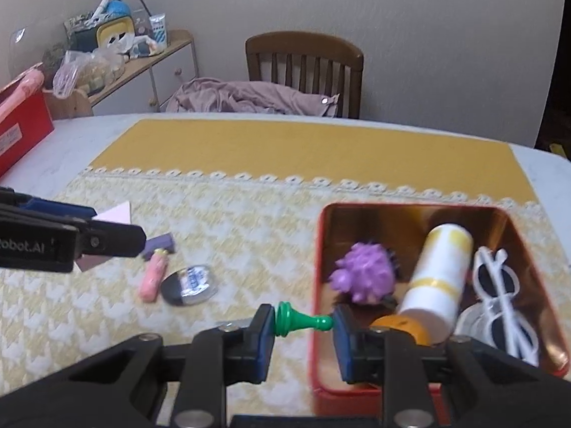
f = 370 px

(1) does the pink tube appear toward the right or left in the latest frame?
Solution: Left
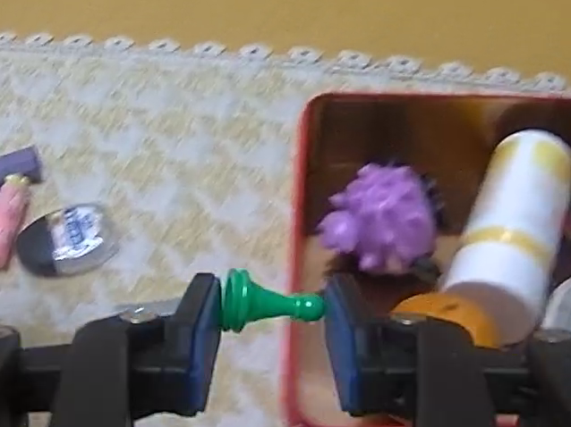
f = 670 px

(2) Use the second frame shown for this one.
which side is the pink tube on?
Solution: Left
